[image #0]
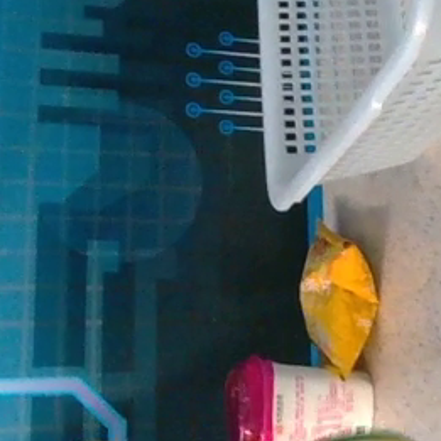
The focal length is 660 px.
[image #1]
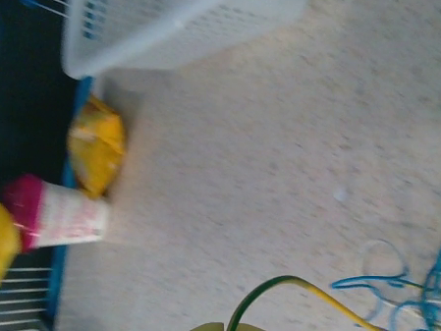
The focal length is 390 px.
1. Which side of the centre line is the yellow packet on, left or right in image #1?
Left.
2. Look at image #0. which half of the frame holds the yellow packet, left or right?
Right.
